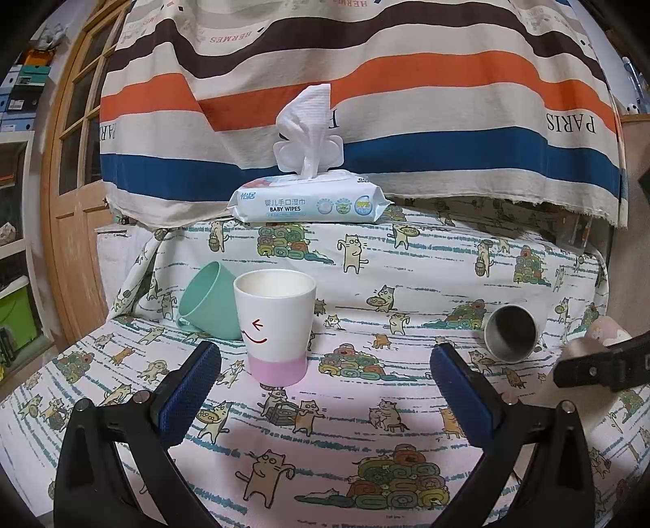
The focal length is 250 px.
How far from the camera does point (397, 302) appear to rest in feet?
1.100

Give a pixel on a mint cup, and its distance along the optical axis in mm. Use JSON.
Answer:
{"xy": [209, 301], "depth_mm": 272}

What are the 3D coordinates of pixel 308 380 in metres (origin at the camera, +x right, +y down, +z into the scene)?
(-0.015, 0.116, 0.247)

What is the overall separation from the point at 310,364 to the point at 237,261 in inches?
7.22

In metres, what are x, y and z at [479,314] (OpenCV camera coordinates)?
(0.245, 0.069, 0.332)

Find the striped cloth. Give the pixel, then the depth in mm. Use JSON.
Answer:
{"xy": [366, 81], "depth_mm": 304}

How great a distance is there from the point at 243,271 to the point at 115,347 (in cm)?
23.1

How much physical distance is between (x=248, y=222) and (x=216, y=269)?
8.0 cm

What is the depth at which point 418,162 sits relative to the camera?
13.51 inches

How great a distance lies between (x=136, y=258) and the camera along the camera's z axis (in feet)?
1.089

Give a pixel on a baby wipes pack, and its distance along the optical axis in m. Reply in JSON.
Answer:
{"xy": [309, 203], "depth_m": 0.310}

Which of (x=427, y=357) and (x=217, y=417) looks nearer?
(x=217, y=417)

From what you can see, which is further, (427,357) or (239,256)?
(239,256)

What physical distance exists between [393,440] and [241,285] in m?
0.199

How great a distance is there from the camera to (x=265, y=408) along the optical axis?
0.202 meters

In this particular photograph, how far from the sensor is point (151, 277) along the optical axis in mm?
338

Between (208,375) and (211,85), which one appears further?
(211,85)

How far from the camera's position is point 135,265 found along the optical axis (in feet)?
1.039

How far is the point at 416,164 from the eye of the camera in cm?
34.6

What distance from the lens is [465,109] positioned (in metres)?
0.276
